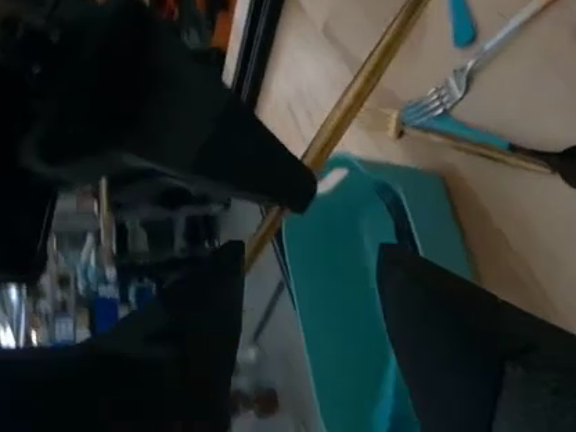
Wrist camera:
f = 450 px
Query: How far sideways must you move the gripper to be aligned with the teal bin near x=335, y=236? Give it in inches.
Result: Maybe 1.7 inches to the right.
Query: What depth would a depth sensor at the camera report for the teal bin? Give it in inches.
Result: I'd say 16.7 inches.
